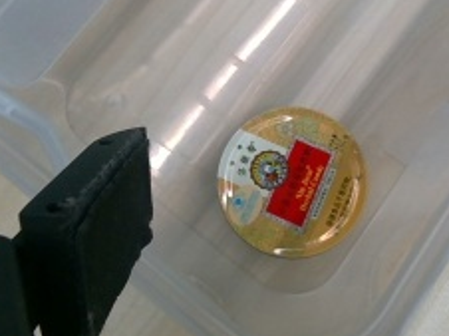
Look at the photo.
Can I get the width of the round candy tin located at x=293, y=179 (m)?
0.067

